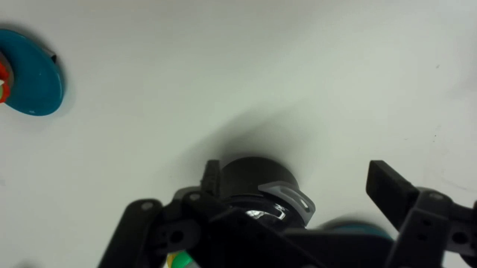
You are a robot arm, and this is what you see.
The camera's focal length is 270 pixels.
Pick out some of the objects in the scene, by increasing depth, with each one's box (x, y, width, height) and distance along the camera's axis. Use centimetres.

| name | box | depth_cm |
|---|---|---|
| black pot | [218, 157, 97, 74] | 25.9 |
| blue plate | [0, 29, 64, 87] | 31.5 |

